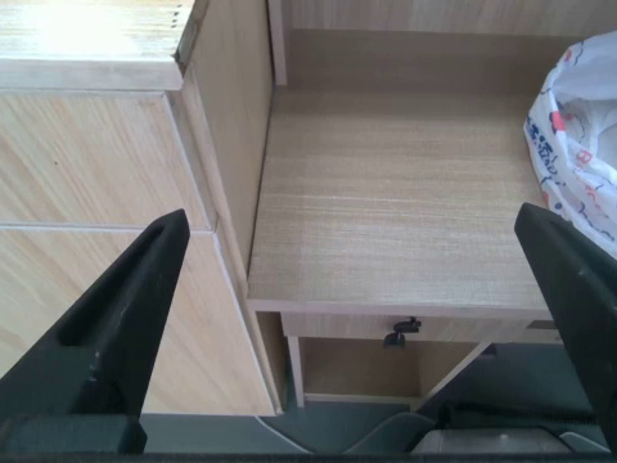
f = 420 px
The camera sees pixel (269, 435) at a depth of 93.2 cm.
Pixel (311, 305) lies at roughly 40.5 cm from the camera.
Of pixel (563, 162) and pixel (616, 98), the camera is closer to pixel (563, 162).
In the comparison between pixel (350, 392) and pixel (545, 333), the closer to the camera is pixel (545, 333).
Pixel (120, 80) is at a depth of 20.4 cm.
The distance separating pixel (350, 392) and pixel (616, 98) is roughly 69.4 cm.
